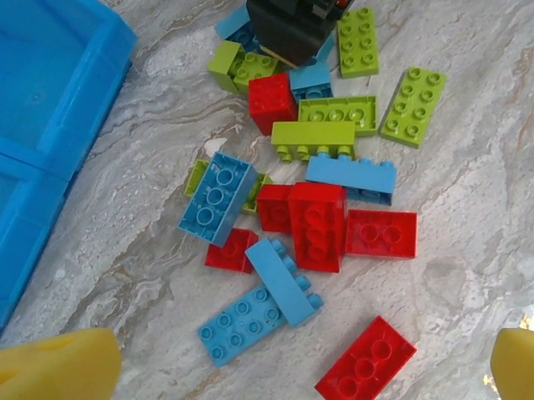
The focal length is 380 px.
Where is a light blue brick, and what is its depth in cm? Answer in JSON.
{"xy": [254, 316], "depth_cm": 26.9}
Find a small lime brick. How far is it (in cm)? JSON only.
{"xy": [410, 112], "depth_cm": 29.6}
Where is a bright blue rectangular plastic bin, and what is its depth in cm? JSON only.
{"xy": [60, 47], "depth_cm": 40.2}
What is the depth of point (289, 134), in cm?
28.8
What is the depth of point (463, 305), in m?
0.259
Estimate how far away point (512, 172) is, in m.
0.276
